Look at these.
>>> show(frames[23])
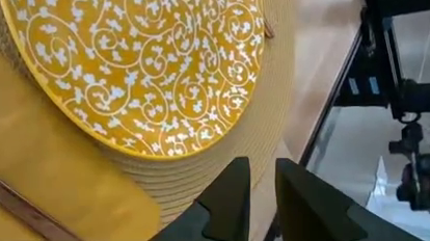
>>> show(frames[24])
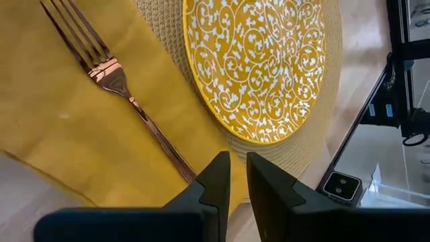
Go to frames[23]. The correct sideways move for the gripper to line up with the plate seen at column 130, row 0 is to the left.
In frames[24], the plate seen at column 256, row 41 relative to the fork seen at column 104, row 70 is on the right.
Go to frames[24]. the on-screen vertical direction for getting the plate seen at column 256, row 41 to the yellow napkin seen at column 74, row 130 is down
